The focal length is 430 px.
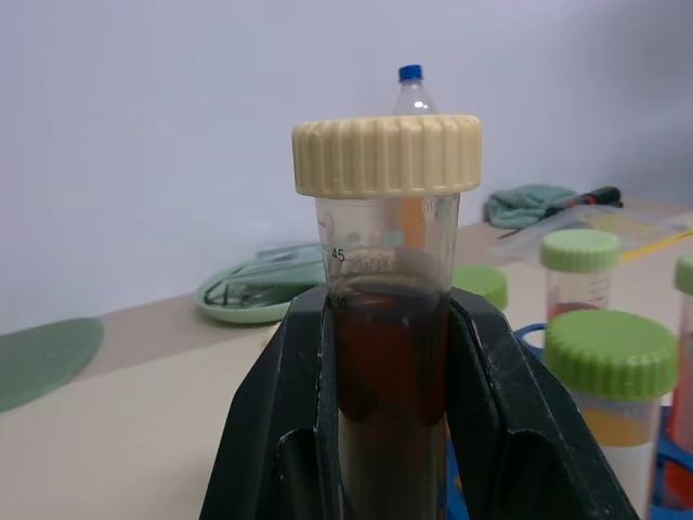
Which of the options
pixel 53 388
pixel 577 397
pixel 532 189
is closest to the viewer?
pixel 577 397

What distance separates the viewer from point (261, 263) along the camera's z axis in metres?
0.52

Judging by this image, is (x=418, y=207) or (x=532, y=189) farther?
(x=532, y=189)

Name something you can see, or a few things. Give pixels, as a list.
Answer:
- dark tube [386, 356]

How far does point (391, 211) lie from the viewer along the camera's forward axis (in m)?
0.07

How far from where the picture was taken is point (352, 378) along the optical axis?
8.2 cm

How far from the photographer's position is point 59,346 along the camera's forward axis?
18.52 inches

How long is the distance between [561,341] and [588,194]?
2.279 feet

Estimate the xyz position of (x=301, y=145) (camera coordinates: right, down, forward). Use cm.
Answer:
(-0.8, -2.0, 7.3)

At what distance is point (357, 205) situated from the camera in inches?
2.85

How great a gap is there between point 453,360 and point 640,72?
100.2 cm

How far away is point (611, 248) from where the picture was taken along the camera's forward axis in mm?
194

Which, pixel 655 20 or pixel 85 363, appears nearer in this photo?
pixel 85 363

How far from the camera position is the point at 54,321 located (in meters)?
0.53

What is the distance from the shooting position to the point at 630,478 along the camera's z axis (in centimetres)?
12.5

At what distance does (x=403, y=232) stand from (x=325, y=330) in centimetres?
2.2

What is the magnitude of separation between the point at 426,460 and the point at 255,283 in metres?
0.41

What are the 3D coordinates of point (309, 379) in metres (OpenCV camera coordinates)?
(-0.006, 0.017, 0.063)
